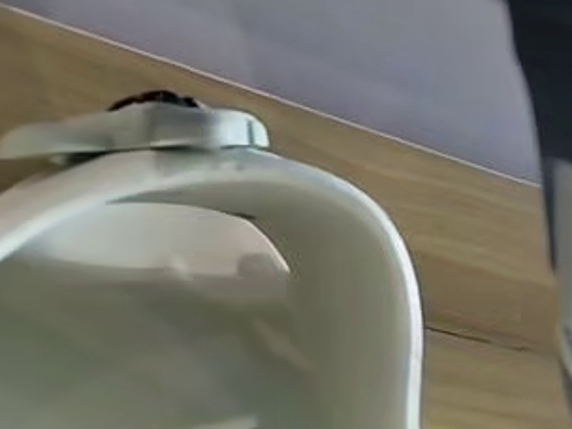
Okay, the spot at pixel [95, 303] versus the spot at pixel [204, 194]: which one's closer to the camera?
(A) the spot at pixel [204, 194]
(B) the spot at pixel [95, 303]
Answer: (A)
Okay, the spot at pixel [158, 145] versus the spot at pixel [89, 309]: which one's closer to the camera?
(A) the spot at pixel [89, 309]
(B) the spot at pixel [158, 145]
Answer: (B)
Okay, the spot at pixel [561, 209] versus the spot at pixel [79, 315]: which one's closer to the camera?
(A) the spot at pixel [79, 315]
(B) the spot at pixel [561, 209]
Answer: (B)
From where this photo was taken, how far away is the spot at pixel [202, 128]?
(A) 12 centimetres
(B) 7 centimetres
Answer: (A)
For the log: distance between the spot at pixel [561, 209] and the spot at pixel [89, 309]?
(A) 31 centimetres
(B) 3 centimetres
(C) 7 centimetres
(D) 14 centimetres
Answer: (D)
